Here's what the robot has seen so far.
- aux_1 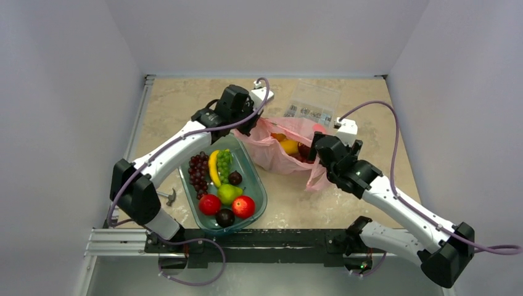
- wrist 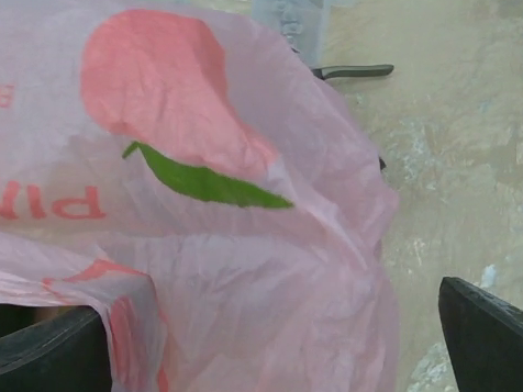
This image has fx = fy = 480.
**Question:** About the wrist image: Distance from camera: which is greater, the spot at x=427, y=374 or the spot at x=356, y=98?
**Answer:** The spot at x=356, y=98.

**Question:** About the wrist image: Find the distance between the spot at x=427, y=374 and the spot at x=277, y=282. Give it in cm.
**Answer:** 18.7 cm.

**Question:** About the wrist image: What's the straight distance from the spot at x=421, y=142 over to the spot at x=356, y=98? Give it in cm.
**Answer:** 5.6 cm.

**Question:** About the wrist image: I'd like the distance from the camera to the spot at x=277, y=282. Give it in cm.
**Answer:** 15.4 cm.

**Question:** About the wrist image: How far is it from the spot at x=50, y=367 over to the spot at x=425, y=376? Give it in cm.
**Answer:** 26.0 cm.

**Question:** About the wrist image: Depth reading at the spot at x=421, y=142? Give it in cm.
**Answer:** 32.3 cm.

